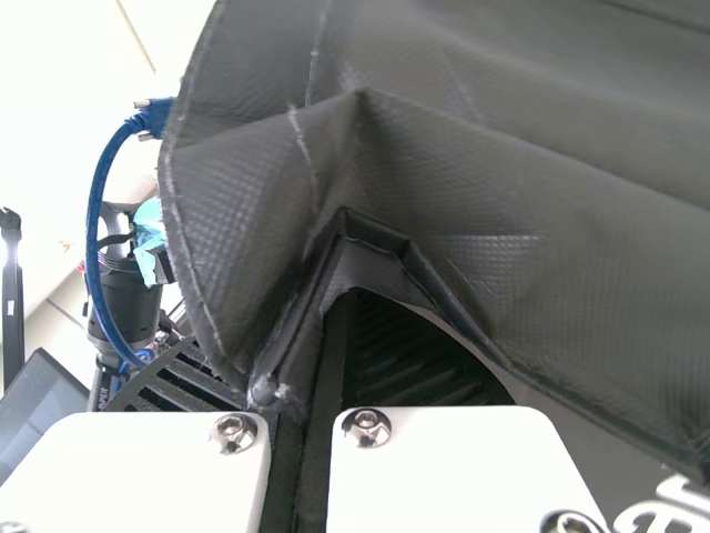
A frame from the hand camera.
From where the picture was taken, the spot at pixel [20, 402] is about 0.59 m away.
Along the camera's viewing axis, the spot at pixel [73, 399] is 0.58 m out.
Measured in 3D, the distance from the spot at pixel [73, 399] to the spot at pixel [20, 402] is 0.08 m.
